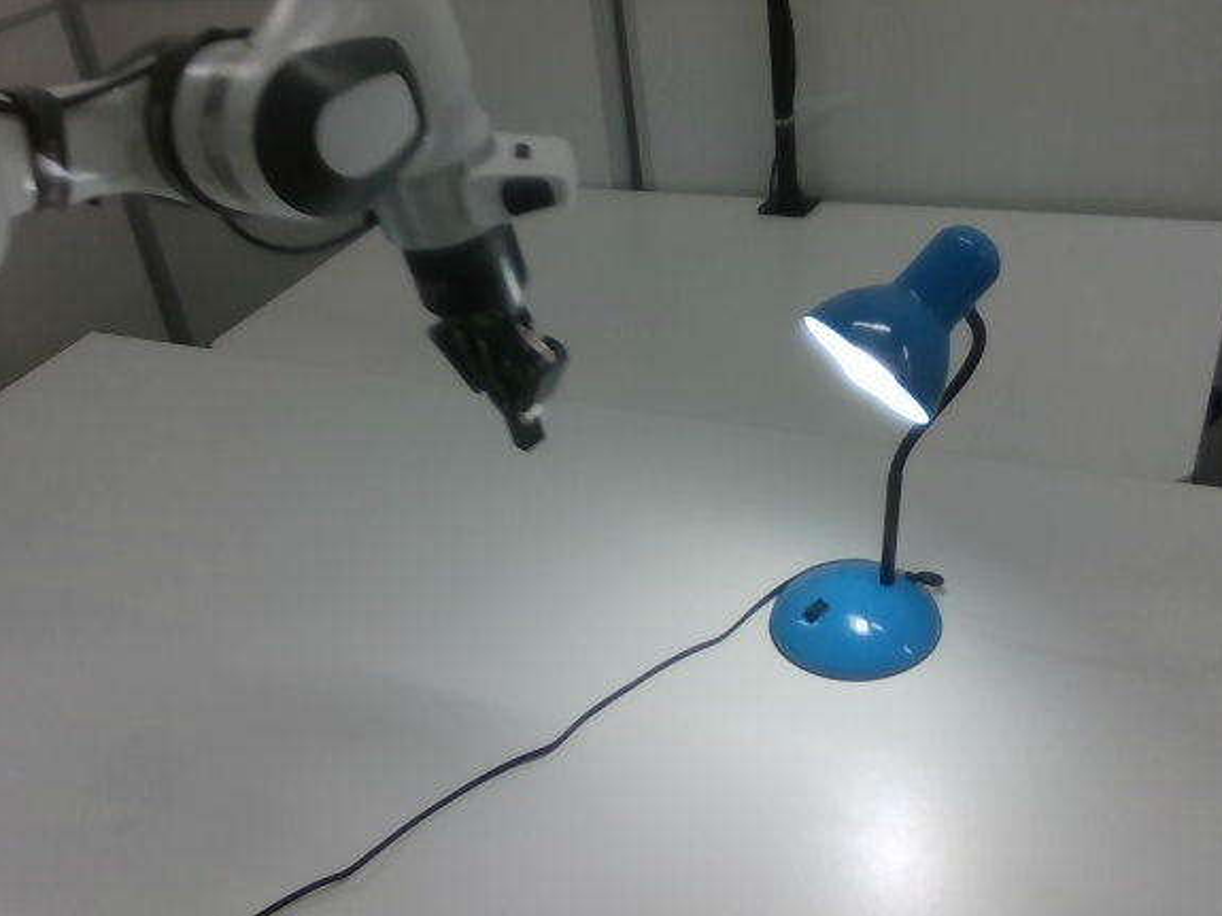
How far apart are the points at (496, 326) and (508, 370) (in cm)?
4.5
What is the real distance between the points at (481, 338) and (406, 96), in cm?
18.6
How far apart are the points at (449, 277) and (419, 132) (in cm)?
10.8
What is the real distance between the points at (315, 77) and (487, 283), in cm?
18.7
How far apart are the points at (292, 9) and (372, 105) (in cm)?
6.9
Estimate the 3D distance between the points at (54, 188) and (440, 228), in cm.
21.9
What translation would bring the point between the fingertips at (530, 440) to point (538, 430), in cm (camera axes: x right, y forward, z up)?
0.7, -1.4, 0.7
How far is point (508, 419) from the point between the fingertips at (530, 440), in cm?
2.9
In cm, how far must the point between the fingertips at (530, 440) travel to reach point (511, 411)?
3.7
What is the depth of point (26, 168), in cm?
68.0
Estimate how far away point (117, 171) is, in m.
0.732
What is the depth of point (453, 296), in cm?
82.8
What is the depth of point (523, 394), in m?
0.877
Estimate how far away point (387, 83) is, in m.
0.706
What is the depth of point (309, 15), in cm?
69.8
